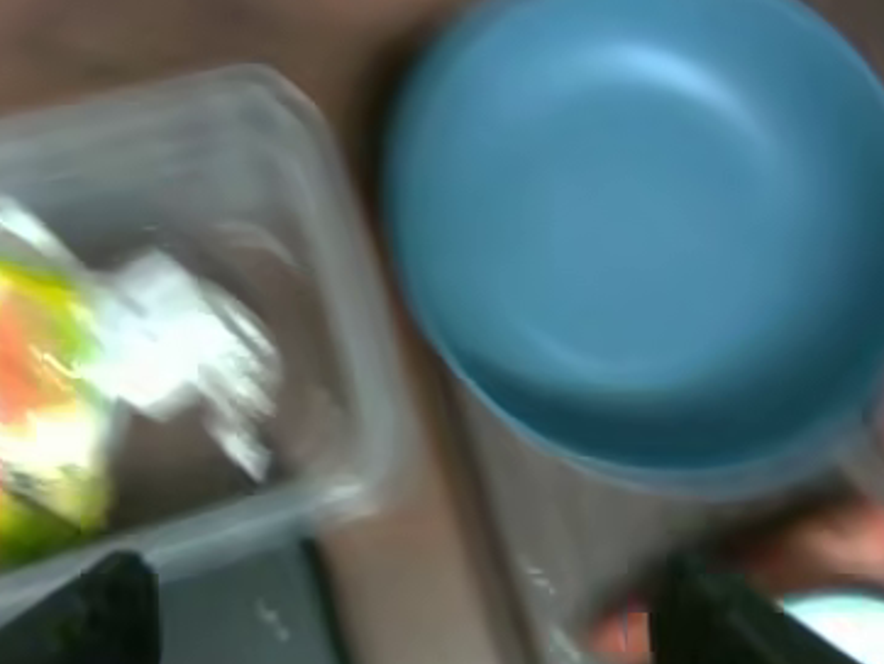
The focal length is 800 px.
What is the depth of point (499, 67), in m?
0.318
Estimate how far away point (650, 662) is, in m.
0.305
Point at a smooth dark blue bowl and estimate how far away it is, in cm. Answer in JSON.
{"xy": [663, 213], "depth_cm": 33.9}
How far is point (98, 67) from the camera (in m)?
0.343
